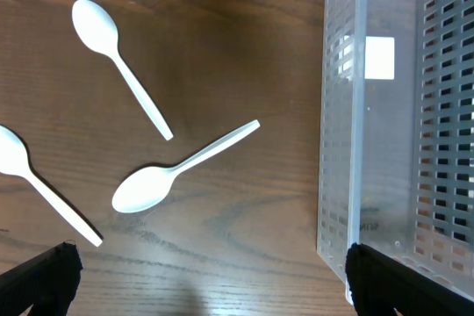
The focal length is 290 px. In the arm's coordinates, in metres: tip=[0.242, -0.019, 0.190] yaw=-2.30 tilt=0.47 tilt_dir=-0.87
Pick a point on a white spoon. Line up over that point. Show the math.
White spoon: pixel (2, 146)
Going straight down, the gripper lands at: (195, 191)
Gap right in the image ≈ -0.196 m
Gap up in the image ≈ 0.045 m
Image right, in the arm's axes = (cos(yaw), sin(yaw)) = (cos(-2.30), sin(-2.30)) = (-0.666, -0.746)
Image up, in the arm's axes = (-sin(yaw), cos(yaw)) = (0.746, -0.666)
Move = gap right × image right + gap up × image up = -0.196 × (-0.666, -0.746) + 0.045 × (0.746, -0.666) = (0.164, 0.116) m
New position = tip + move = (0.242, -0.019) + (0.164, 0.116) = (0.406, 0.097) m
Length of the move = √(0.164² + 0.116²) = 0.201 m
Lined up before moving (within 0.02 m)? 0.201 ≥ 0.02, so no
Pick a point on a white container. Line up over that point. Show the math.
White container: pixel (404, 152)
Going straight down, the gripper lands at: (195, 191)
Gap right in the image ≈ 0.226 m
Gap up in the image ≈ 0.044 m
Image right, in the arm's axes = (cos(yaw), sin(yaw)) = (cos(-2.30), sin(-2.30)) = (-0.666, -0.746)
Image up, in the arm's axes = (-sin(yaw), cos(yaw)) = (0.746, -0.666)
Move = gap right × image right + gap up × image up = 0.226 × (-0.666, -0.746) + 0.044 × (0.746, -0.666) = (-0.118, -0.198) m
New position = tip + move = (0.242, -0.019) + (-0.118, -0.198) = (0.124, -0.217) m
Length of the move = √((-0.118)² + (-0.198)²) = 0.230 m
Lined up before moving (within 0.02 m)? 0.230 ≥ 0.02, so no
